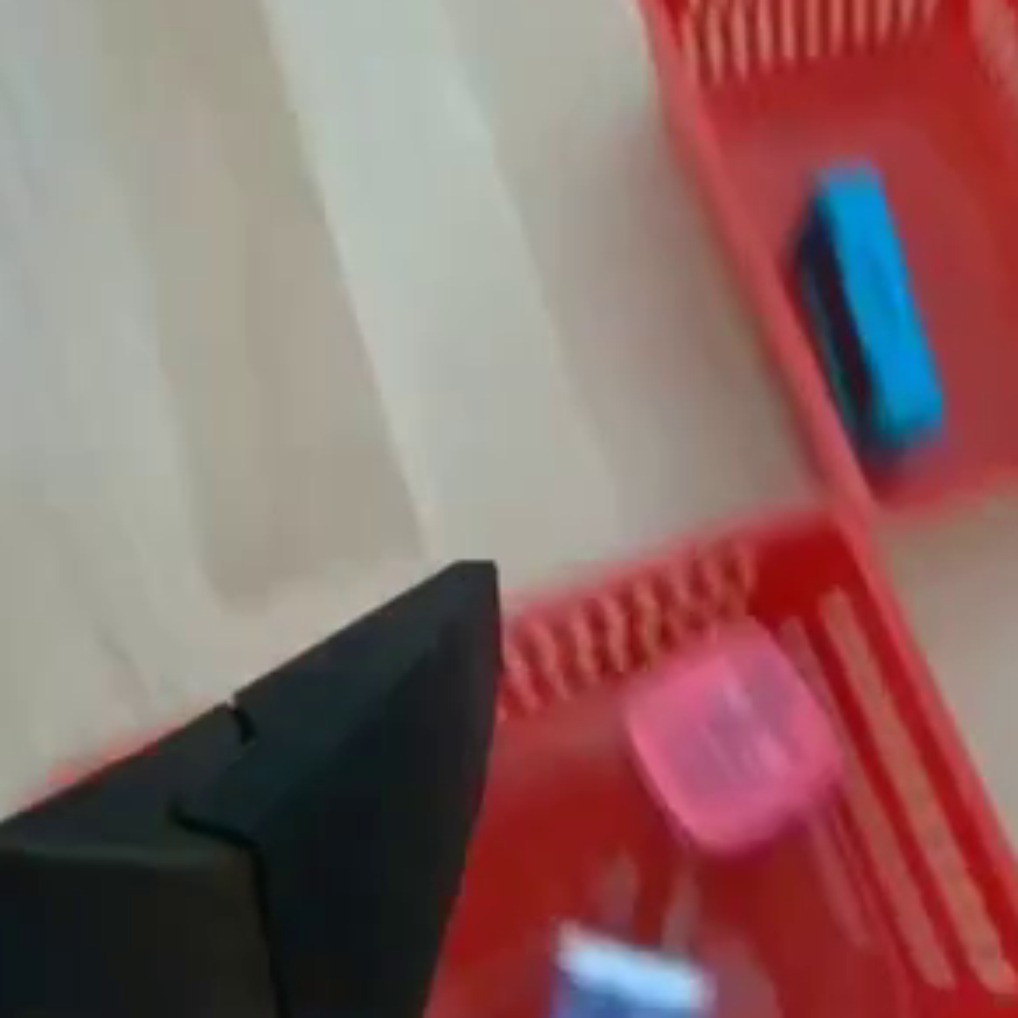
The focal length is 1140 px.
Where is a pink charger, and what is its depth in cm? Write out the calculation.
Pixel: (736, 743)
Endpoints: (679, 663), (786, 823)
Apparent size = sqrt((786 - 679)^2 + (823 - 663)^2) = 192 px
True size: about 3.4 cm
Depth = focal length * true size / apparent size = 1140 * 3.4 / 192 = 20.2 cm
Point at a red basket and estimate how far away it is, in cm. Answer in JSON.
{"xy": [897, 15], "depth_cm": 30.1}
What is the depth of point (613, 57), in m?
0.302
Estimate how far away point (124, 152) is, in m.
0.283
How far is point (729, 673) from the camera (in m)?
0.208
